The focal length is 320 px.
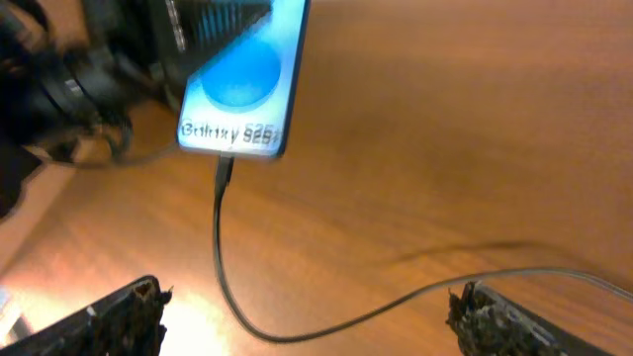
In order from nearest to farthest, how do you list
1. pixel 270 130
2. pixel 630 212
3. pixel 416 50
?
1. pixel 270 130
2. pixel 630 212
3. pixel 416 50

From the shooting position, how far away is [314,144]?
0.477m

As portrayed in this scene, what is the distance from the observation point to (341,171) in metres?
0.437

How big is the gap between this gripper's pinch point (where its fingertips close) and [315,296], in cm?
30.1

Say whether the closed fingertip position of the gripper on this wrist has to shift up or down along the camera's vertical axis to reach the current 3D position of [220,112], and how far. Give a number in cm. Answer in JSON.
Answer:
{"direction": "up", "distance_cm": 7.5}

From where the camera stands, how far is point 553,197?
12.61 inches

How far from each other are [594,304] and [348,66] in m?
0.421

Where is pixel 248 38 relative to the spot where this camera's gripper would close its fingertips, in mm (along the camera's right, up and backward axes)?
(-41, 123, -108)

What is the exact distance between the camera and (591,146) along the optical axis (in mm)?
325

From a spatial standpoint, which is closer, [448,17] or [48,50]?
[48,50]

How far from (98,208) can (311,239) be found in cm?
47.9

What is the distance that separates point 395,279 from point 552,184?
0.619 feet

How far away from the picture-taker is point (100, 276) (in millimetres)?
545

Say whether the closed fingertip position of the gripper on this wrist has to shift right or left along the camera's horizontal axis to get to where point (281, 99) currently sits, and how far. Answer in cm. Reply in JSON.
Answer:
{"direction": "left", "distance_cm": 1.9}

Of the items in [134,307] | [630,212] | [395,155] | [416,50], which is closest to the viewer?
[134,307]

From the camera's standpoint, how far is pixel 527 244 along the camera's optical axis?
312 millimetres

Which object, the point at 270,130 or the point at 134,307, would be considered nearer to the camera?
the point at 134,307

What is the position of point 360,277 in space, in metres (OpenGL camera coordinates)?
(0.053, -0.114, -0.365)

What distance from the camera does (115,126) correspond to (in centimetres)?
23.2

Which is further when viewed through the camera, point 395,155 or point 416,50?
point 416,50

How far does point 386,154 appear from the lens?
0.420 metres

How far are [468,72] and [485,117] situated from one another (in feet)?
0.247

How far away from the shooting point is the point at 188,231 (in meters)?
0.506

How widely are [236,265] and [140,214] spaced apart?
0.249 meters

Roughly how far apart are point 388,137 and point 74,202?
0.666m

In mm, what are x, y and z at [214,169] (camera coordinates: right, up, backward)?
(-168, 13, -543)

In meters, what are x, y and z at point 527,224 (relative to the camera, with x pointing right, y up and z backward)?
(0.214, -0.048, -0.319)
